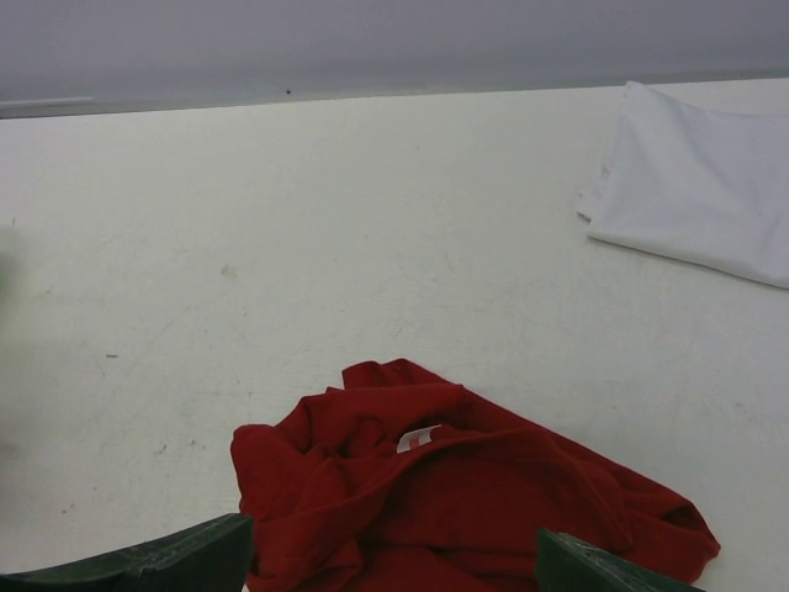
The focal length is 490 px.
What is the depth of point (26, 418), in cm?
40.6
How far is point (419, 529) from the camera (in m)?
0.271
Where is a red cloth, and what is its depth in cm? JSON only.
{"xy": [445, 514], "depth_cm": 27.4}
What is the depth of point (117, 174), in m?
0.549
